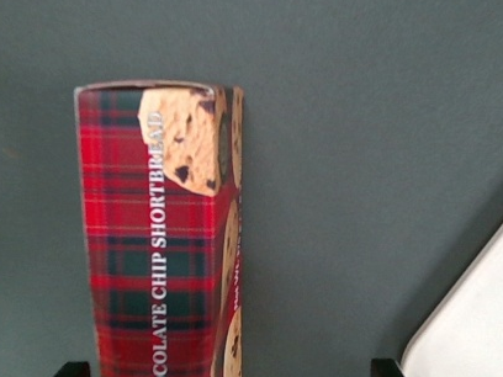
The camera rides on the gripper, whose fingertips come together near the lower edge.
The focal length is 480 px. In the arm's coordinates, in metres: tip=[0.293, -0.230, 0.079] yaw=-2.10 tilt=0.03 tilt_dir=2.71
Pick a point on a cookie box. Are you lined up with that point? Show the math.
Cookie box: pixel (158, 141)
Where the gripper would land: (226, 361)
Gap right in the image ≈ -0.016 m
Gap up in the image ≈ 0.076 m
Image right, in the arm's axes = (cos(yaw), sin(yaw)) = (cos(-2.10), sin(-2.10)) = (-0.505, -0.863)
Image up, in the arm's axes = (-sin(yaw), cos(yaw)) = (0.863, -0.505)
Move = gap right × image right + gap up × image up = -0.016 × (-0.505, -0.863) + 0.076 × (0.863, -0.505) = (0.074, -0.025) m
New position = tip + move = (0.293, -0.230) + (0.074, -0.025) = (0.367, -0.255) m
Distance to move = √(0.074² + (-0.025)²) = 0.078 m
Lined up (within 0.02 m)? 0.078 ≥ 0.02, so no
